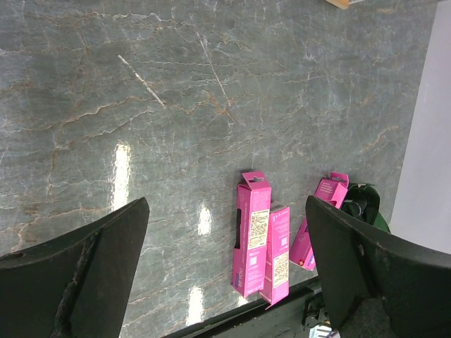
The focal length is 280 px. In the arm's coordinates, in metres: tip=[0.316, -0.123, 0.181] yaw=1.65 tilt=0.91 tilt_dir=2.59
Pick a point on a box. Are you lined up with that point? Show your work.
Box: at (254, 190)
Going straight down, the gripper lands at: (125, 163)
Offset right in the image ≈ 0.155 m
Offset up in the image ≈ -0.047 m
Image right, in the arm's axes = (cos(yaw), sin(yaw)) = (cos(1.65), sin(1.65)) = (-0.079, 0.997)
Image up, in the arm's axes = (-sin(yaw), cos(yaw)) = (-0.997, -0.079)
Move = offset right × image right + offset up × image up = 0.155 × (-0.079, 0.997) + (-0.047) × (-0.997, -0.079) = (0.035, 0.158) m
New position = tip + move = (0.316, -0.123) + (0.035, 0.158) = (0.351, 0.035) m
Distance to move = √(0.035² + 0.158²) = 0.162 m
Lined up (within 0.02 m)? 0.162 ≥ 0.02, so no
